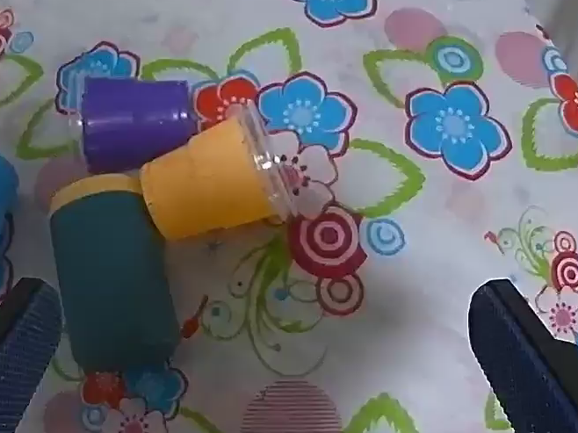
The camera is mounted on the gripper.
(1) Turning the photo upside down by flipping it top to bottom, on which side would the purple cup at (137, 125) appear, left or right?
Solution: left
(2) For someone facing the lens head-on, which arm, left or right, could reach the purple cup at (137, 125) without crossing their body?
Solution: right
